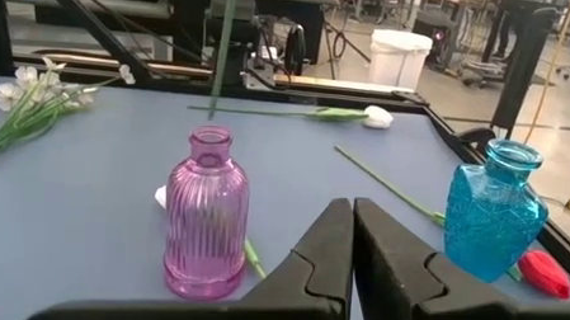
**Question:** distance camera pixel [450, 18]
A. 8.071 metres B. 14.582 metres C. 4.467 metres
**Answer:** C

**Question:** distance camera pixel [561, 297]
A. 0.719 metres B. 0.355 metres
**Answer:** B

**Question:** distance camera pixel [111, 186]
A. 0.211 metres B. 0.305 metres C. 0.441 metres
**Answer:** C

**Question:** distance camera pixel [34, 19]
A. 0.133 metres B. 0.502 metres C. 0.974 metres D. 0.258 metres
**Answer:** C

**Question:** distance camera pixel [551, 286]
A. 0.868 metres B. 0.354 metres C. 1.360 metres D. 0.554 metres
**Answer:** B

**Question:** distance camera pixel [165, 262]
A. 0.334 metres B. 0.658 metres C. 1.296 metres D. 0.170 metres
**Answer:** A

